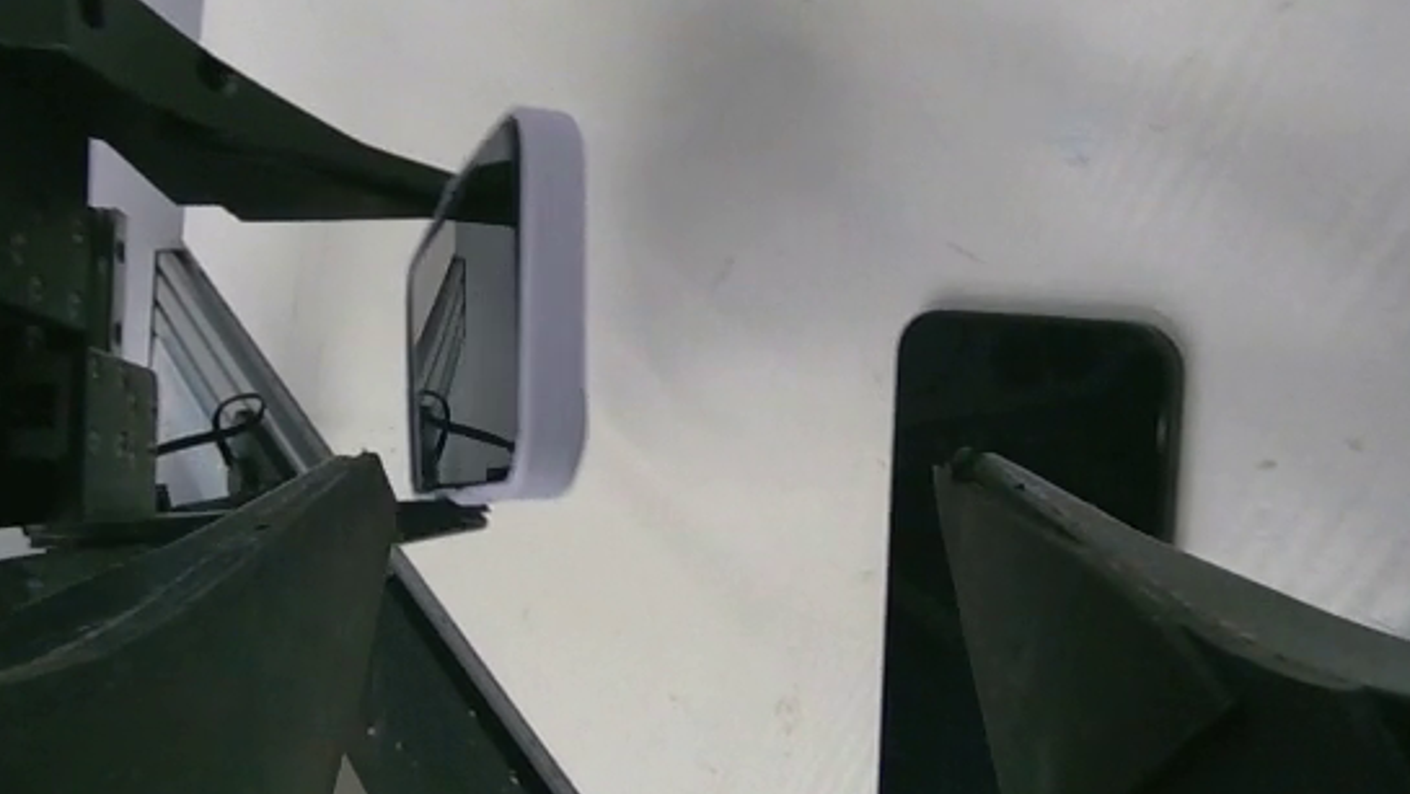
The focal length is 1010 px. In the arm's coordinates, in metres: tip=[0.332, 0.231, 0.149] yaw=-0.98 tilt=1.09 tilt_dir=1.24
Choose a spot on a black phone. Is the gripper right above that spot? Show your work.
Black phone: at (1067, 397)
Where the gripper would land: (1072, 398)
Gap right in the picture ~ -0.001 m
Gap up in the picture ~ 0.001 m
Picture right, in the arm's axes = (cos(yaw), sin(yaw)) = (cos(-0.98), sin(-0.98)) = (0.557, -0.830)
Picture up, in the arm's axes = (-sin(yaw), cos(yaw)) = (0.830, 0.557)
Move = gap right * picture right + gap up * picture up = -0.001 * (0.557, -0.830) + 0.001 * (0.830, 0.557) = (0.000, 0.001) m
Target = tip + move = (0.332, 0.231) + (0.000, 0.001) = (0.332, 0.232) m
Distance to move = sqrt(0.000**2 + 0.001**2) = 0.001 m
Lined up (within 0.02 m)? 0.001 < 0.02, so yes
